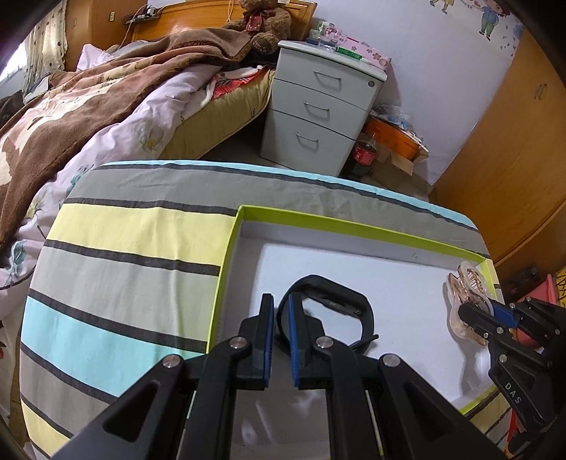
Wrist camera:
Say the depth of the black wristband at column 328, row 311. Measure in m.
0.142

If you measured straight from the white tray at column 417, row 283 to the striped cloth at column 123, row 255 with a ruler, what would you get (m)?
0.250

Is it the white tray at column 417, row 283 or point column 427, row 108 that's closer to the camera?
white tray at column 417, row 283

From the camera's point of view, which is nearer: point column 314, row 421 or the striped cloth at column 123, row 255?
point column 314, row 421

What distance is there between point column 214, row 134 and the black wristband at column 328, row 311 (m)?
0.652

